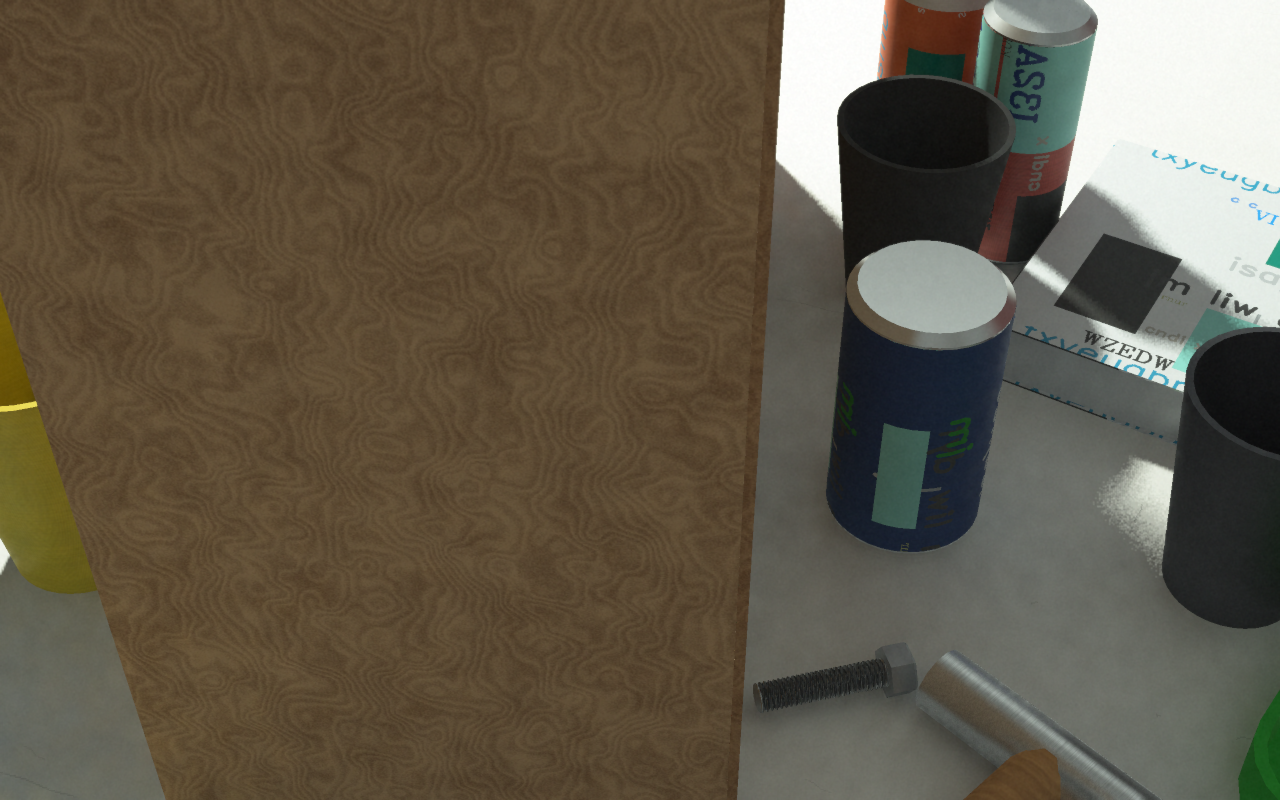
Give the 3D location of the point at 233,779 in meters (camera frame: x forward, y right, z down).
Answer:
(0.592, -0.141, 0.131)

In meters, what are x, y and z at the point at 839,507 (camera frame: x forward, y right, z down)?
(0.728, 0.085, 0.046)

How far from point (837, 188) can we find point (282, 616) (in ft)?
1.591

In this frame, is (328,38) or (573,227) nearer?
(328,38)

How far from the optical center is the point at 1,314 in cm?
69.1

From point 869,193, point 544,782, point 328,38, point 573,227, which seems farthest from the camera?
point 869,193

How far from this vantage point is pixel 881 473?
695mm

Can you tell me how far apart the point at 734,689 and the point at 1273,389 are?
28.2 centimetres

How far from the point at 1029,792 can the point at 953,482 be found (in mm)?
138

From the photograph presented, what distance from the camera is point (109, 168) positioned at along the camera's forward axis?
0.419 meters

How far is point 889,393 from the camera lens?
0.666 meters

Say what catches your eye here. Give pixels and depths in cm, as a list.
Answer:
- cup [924,140]: 83.2 cm
- can [1043,108]: 80.6 cm

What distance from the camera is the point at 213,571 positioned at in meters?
0.518

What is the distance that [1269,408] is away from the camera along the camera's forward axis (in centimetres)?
69.3

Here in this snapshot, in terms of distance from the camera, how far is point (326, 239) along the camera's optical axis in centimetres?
42.8

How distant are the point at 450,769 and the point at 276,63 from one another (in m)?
0.273

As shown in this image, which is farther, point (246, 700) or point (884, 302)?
point (884, 302)

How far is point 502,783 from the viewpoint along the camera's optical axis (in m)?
0.580
